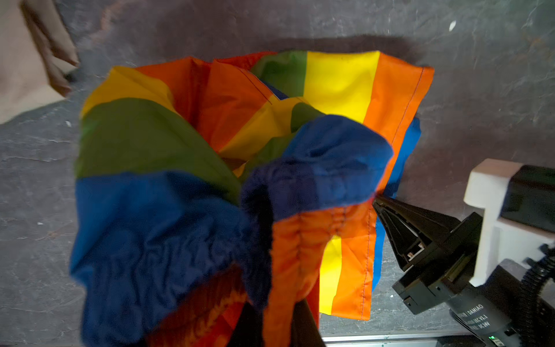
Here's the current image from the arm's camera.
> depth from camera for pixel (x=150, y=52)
approximately 7.9 in
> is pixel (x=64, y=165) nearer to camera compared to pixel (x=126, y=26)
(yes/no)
no
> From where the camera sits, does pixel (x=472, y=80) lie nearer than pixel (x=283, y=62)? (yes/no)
no
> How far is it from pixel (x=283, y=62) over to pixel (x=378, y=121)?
approximately 4.5 in
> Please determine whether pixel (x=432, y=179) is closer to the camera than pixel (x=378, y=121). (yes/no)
no
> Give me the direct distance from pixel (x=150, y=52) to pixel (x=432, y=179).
approximately 14.1 in
